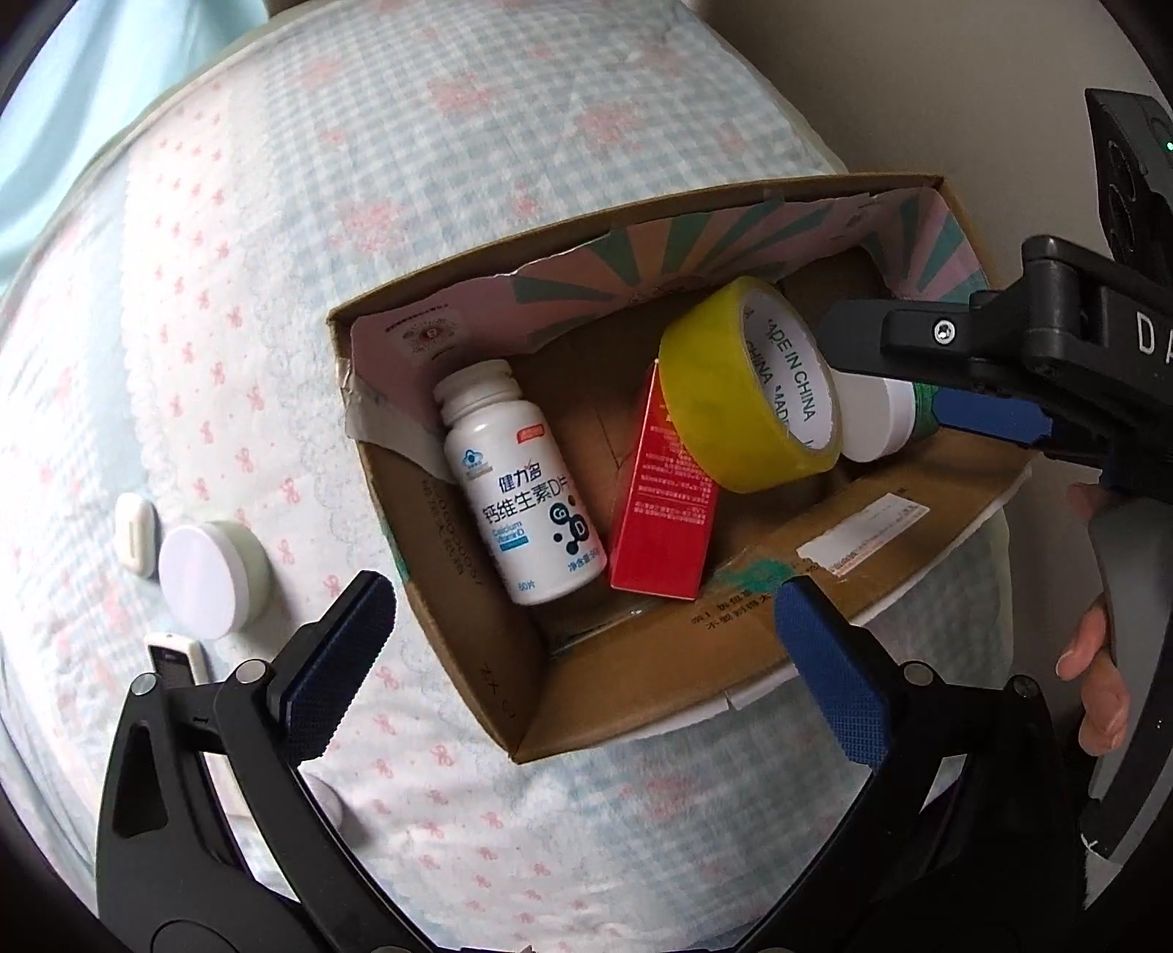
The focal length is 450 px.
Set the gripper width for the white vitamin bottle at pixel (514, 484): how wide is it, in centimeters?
Looks like 4.5 centimeters.

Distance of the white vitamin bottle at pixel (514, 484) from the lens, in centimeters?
It's 18.3 centimeters away.

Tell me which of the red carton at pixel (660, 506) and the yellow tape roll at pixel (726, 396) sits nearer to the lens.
The yellow tape roll is closer.

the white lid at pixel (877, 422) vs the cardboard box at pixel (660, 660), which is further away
Farther: the white lid

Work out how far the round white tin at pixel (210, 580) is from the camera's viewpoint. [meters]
The camera is 0.178 meters from the round white tin at pixel (210, 580).

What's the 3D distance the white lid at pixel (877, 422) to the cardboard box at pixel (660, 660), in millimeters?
Roughly 154 millimeters.

